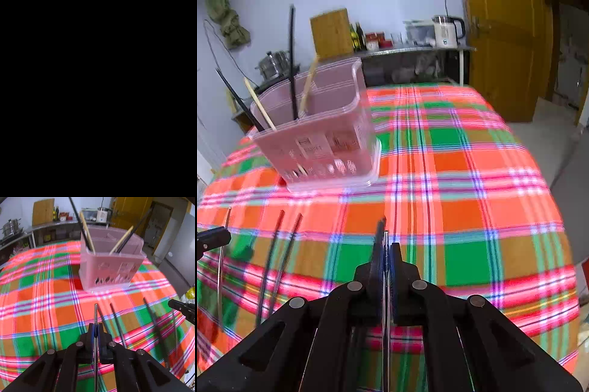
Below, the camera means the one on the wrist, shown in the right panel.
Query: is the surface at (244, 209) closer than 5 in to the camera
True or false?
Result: False.
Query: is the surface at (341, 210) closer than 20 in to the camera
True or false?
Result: True.
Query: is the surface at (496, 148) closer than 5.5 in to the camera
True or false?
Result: False.
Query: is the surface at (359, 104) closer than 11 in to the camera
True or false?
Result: True.
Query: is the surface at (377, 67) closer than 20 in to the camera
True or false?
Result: False.
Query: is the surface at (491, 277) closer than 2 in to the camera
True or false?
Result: False.
